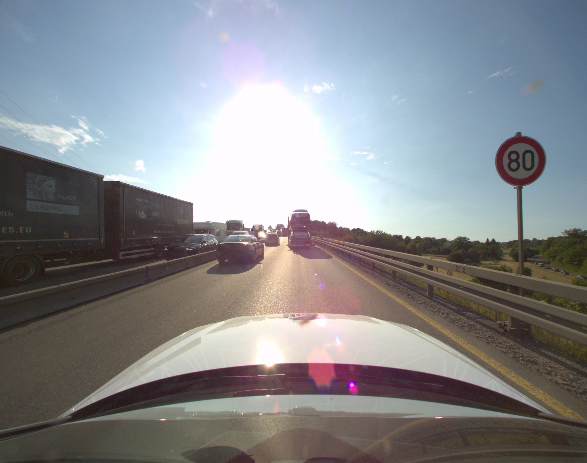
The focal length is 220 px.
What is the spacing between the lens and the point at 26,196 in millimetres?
6703

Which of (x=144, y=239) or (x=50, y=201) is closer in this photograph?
(x=50, y=201)

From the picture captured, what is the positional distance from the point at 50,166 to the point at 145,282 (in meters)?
5.25

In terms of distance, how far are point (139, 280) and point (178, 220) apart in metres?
10.1

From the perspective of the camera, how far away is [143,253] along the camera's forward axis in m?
12.9

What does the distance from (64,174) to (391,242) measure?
78.8 m

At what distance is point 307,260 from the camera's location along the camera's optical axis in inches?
464

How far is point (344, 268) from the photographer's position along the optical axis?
29.6 feet

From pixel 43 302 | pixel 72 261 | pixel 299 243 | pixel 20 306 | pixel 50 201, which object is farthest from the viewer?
pixel 299 243

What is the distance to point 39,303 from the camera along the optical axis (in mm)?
4077

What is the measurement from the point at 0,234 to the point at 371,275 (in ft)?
36.4

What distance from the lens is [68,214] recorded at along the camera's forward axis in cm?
792

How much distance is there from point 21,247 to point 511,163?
1203 cm

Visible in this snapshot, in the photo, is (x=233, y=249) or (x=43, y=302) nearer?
(x=43, y=302)

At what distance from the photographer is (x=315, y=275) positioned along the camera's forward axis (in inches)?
300

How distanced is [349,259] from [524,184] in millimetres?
9057

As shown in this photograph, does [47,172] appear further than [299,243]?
No

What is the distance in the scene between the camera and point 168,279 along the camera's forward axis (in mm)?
7335

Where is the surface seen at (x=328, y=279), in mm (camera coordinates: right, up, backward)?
(976, -1556, -6941)

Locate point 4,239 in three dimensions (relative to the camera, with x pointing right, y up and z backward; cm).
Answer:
(-824, -25, -617)

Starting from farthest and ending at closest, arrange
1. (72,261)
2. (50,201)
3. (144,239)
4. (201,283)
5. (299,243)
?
(299,243) > (144,239) > (72,261) > (50,201) > (201,283)

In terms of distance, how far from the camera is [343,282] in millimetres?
6599

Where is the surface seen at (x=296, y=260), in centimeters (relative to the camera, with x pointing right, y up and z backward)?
(-4, -165, -1211)
